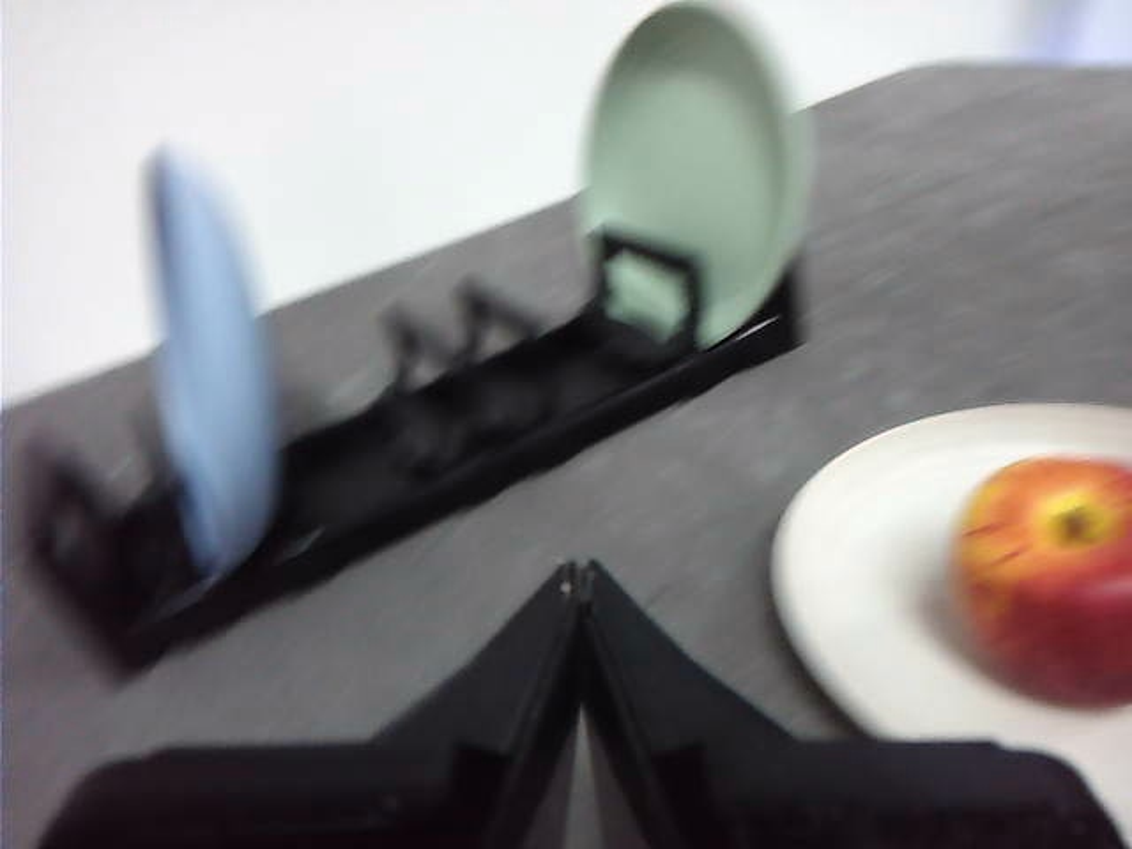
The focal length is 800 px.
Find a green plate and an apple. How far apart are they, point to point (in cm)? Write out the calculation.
Green plate: at (697, 154), depth: about 47.7 cm
Apple: at (1044, 547), depth: about 24.8 cm
Difference across the image: about 21.1 cm
Depth difference = 47.7 - 24.8 = 22.9 cm
Distance = sqrt(difference across the image^2 + depth difference^2) = sqrt(21.1^2 + 22.9^2) = 31.1 cm
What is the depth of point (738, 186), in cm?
44.8
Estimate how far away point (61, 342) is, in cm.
66.2
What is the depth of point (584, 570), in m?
0.13
